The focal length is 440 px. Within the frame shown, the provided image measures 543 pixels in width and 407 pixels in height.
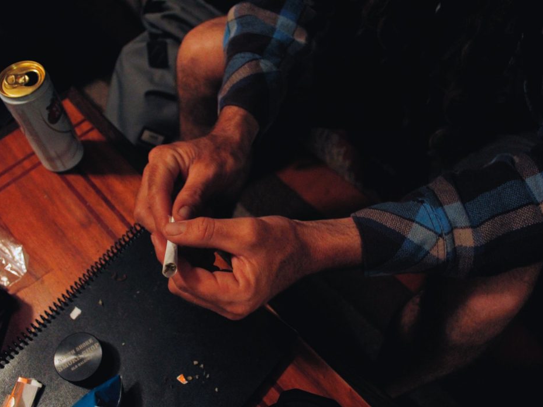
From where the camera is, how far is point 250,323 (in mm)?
699

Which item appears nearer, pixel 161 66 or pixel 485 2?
pixel 485 2

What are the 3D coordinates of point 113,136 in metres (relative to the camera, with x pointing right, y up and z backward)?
(-0.32, 0.14, -0.89)

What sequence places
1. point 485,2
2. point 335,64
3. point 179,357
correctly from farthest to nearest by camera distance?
point 335,64 > point 485,2 > point 179,357

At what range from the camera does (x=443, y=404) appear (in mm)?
1174

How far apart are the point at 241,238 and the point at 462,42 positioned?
634mm

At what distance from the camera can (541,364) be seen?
3.96 ft

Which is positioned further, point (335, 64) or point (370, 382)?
point (335, 64)

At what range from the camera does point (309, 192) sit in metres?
1.46

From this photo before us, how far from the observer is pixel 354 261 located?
74 cm

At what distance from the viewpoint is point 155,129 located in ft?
4.55

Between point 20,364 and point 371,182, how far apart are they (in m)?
1.05

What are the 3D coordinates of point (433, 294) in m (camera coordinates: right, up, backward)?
(0.35, -0.20, -0.94)

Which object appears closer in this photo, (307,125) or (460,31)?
(460,31)

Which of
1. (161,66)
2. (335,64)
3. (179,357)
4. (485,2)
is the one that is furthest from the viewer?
(161,66)

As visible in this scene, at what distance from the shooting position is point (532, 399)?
1166mm

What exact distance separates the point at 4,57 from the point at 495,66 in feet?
4.57

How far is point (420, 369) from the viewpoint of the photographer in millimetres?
982

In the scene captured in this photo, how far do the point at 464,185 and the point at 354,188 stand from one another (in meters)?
0.70

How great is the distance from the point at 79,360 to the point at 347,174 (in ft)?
3.38

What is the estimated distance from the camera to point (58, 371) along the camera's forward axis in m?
0.62

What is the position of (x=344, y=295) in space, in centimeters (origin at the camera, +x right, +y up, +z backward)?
(22, -27, -129)

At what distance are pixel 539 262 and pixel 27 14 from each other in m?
1.59
